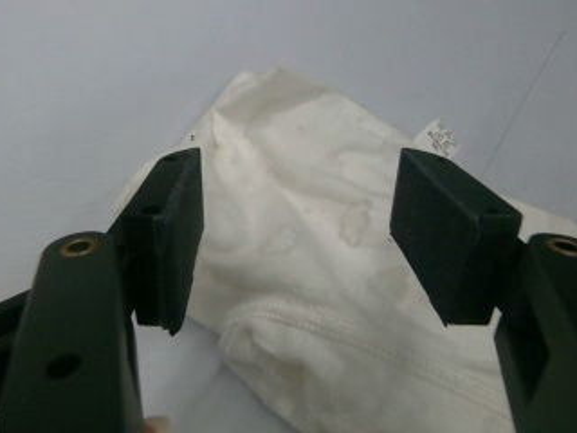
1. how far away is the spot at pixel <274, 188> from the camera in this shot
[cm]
Approximately 18.7 centimeters.
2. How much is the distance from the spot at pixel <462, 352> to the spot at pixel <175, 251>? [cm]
Approximately 14.2 centimeters.
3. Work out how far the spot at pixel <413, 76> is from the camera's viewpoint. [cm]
Approximately 25.2 centimeters.
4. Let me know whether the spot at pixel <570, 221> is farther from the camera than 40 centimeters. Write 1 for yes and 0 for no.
0
